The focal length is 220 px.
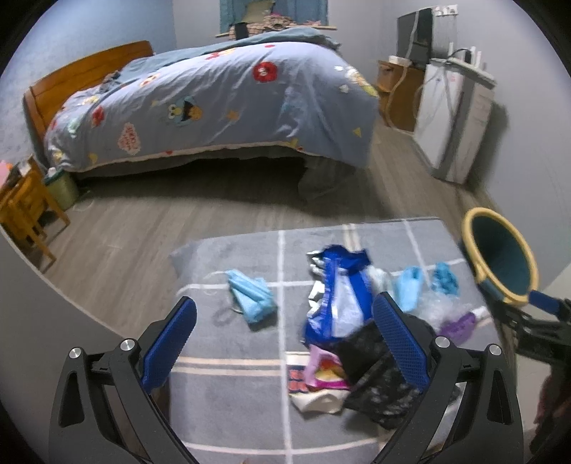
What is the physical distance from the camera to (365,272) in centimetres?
29.6

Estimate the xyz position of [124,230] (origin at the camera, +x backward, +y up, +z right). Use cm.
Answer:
(-74.2, 2.5, -67.8)

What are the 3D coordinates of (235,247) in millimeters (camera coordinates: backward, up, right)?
(-373, -21, -88)

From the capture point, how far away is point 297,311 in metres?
0.30

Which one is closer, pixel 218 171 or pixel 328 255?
pixel 328 255

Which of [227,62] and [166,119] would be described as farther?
[166,119]

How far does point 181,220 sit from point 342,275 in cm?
67.8

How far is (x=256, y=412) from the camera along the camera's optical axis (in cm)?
20.5

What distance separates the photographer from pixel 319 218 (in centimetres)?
73.9

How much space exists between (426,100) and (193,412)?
4.844 ft

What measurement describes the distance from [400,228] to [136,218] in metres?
0.95

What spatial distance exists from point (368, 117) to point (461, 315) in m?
0.57

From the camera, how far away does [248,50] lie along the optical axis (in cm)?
54.7

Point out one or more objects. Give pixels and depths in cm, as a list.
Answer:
- black bag (375, 378): 17.4 cm

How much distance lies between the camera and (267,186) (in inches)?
34.09

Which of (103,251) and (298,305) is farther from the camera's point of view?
(103,251)

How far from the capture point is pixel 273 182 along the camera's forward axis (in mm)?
880

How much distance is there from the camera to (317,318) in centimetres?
24.9
